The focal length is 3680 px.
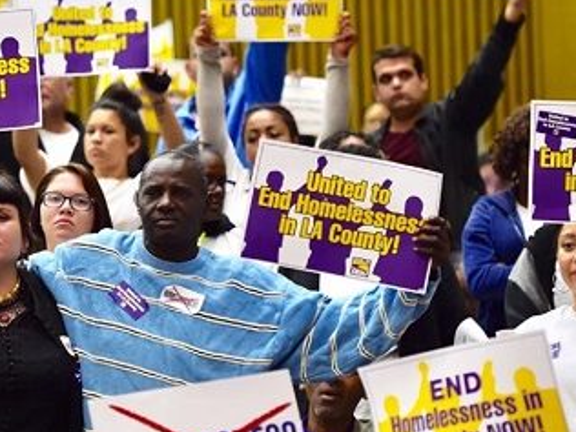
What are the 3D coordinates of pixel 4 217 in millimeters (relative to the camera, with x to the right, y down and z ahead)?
(-650, 4, 8428)

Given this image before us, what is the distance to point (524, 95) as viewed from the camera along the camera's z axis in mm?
20190

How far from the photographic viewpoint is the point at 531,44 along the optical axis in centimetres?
2025

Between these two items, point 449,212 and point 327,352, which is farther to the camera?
point 449,212

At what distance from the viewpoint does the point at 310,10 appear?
12.9 metres

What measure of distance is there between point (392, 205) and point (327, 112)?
13.7 ft

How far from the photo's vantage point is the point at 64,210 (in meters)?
9.81

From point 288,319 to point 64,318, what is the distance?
1.68ft

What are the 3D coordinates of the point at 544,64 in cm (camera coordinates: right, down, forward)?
(138, -81, 1988)

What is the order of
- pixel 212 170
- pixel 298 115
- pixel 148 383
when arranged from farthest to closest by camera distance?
pixel 298 115 → pixel 212 170 → pixel 148 383

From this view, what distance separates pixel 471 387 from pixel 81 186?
2.51m

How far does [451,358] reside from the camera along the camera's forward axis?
762cm

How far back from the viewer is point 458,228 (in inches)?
506

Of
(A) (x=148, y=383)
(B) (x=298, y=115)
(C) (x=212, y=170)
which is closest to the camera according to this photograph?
(A) (x=148, y=383)

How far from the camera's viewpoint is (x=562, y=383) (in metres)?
9.12

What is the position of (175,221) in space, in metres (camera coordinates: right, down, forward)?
(-0.26, 0.01, 8.45)

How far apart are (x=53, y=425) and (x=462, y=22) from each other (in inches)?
487

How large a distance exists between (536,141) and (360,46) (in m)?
10.8

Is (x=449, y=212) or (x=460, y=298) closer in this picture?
(x=460, y=298)

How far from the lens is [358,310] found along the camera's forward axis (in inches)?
332

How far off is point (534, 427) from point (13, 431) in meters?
1.27

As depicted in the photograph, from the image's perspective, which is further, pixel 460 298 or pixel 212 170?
pixel 212 170

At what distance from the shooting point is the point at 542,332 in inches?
304
